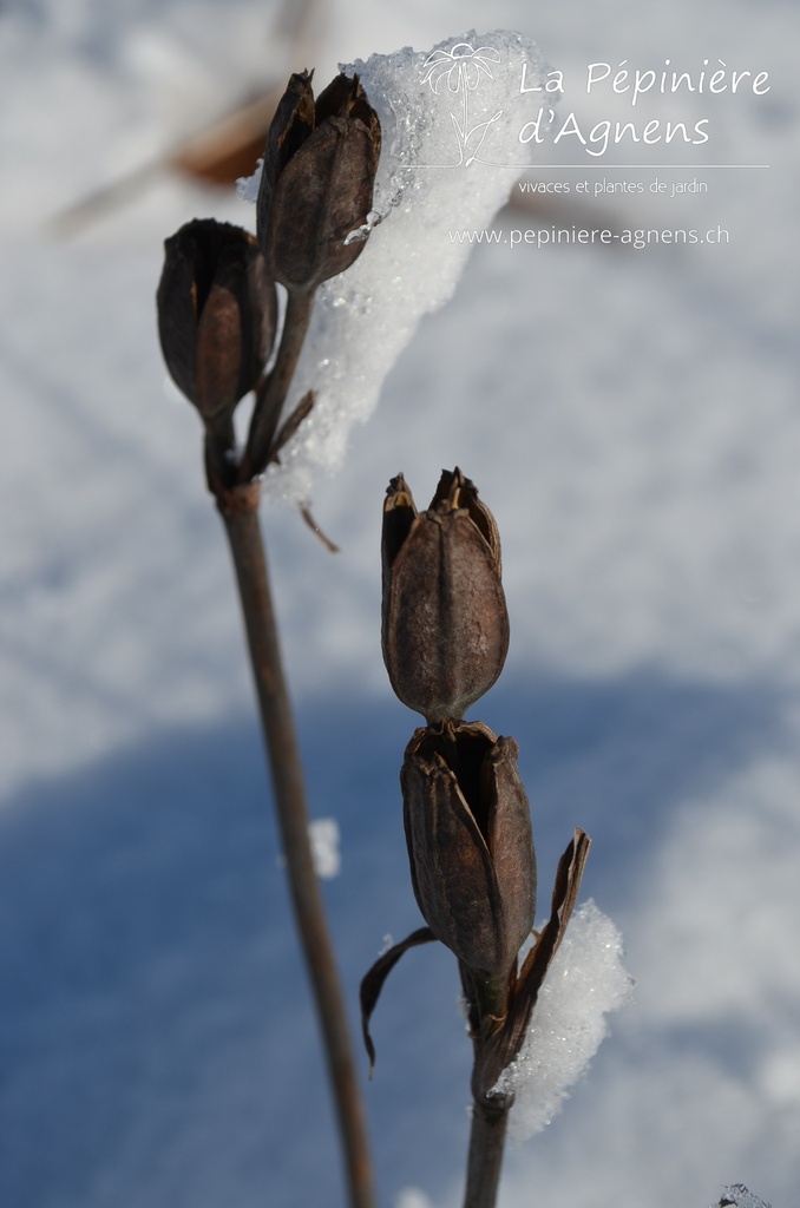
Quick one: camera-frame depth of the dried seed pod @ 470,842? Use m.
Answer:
0.108
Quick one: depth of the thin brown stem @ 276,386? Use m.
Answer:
0.138
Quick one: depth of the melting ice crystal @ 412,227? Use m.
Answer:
0.146
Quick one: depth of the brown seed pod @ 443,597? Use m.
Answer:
0.108
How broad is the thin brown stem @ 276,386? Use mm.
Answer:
2
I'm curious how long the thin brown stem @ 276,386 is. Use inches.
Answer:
0.6
